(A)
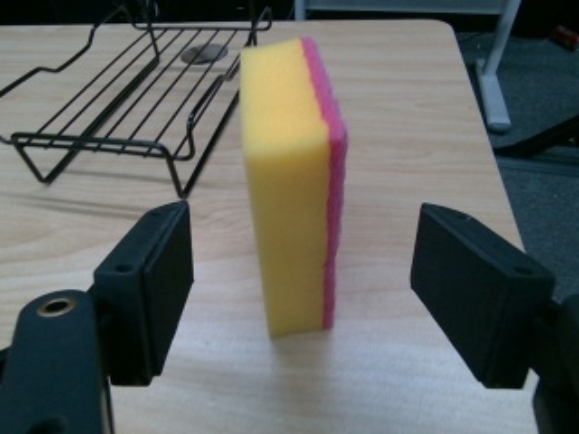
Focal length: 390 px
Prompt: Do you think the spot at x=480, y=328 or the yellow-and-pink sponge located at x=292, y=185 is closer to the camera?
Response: Should be the spot at x=480, y=328.

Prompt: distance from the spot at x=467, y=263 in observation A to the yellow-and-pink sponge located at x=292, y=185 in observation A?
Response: About 5.3 centimeters, straight-line.

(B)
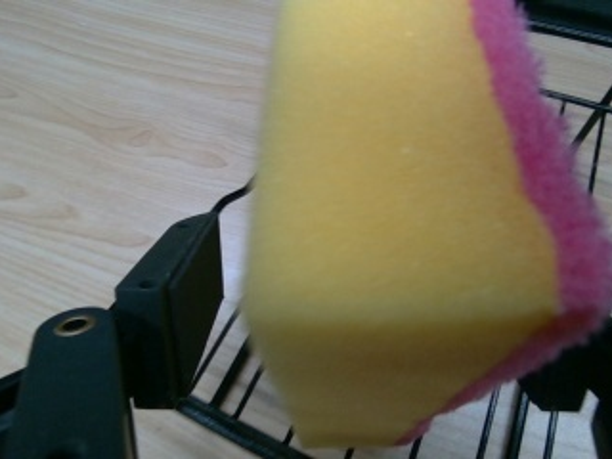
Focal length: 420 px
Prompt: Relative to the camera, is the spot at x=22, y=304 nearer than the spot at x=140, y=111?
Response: yes

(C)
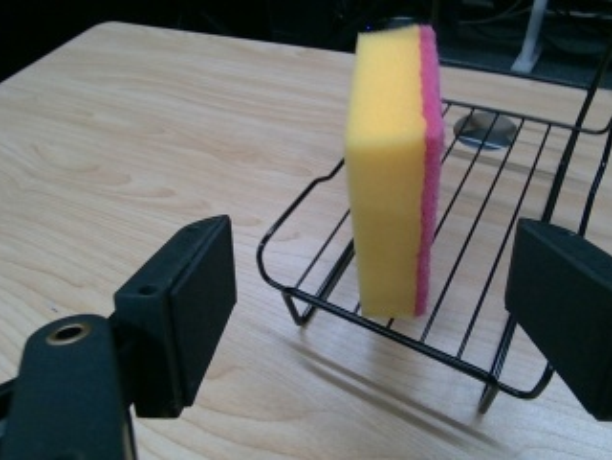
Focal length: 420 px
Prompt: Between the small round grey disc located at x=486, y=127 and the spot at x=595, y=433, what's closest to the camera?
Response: The spot at x=595, y=433 is closest.

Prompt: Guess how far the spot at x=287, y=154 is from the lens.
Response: Close to 35.0 centimeters.

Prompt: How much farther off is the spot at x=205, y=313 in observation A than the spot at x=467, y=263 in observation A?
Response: 11.4 centimeters more distance.

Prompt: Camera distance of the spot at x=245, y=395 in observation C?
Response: It's 22.6 centimeters away.

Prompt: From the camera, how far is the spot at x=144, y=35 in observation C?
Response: Close to 55.2 centimeters.

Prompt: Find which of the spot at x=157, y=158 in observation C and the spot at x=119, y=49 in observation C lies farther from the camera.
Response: The spot at x=119, y=49 in observation C sits farther back.

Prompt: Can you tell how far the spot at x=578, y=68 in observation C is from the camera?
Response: 141.7 centimeters or so.

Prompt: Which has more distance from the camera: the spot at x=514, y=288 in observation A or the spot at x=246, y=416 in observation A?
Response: The spot at x=246, y=416 in observation A, by depth.

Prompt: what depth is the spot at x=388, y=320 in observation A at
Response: 19.0 centimeters or so.

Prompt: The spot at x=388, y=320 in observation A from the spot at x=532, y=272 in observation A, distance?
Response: I get 12.4 centimeters.

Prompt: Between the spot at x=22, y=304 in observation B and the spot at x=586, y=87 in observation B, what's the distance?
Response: 33.4 centimeters

